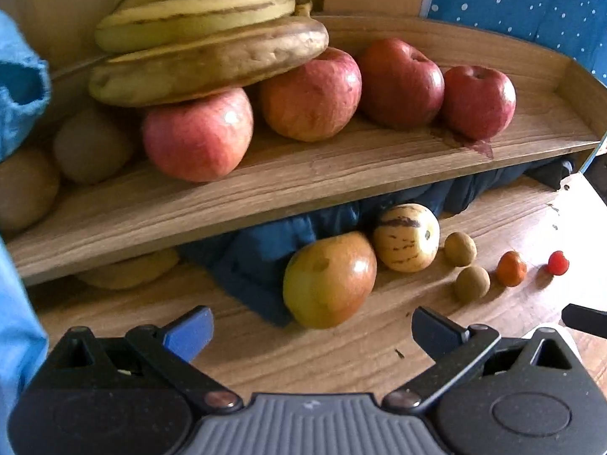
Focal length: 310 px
Do you think the wooden shelf at [293, 177] or the red cherry tomato at [558, 262] is closer to the camera? Answer: The wooden shelf, by the look of it.
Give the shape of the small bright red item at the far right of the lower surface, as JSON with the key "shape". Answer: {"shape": "round"}
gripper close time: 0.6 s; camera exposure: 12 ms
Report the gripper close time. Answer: 0.6 s
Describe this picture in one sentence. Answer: A robot gripper faces a wooden shelf holding apples, bananas and other round produce, with more fruit of various sizes on the wooden surface below.
the object at [329, 280] how wide
Measure in centimetres. A rough figure will do. Answer: That'd be about 6 centimetres.
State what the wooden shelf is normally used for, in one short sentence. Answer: It is used for holding or displaying things.
How far is the object at [329, 280] from the red cherry tomato at [558, 262]? Measure in centimetres. A rough figure will do. Answer: It's about 22 centimetres.
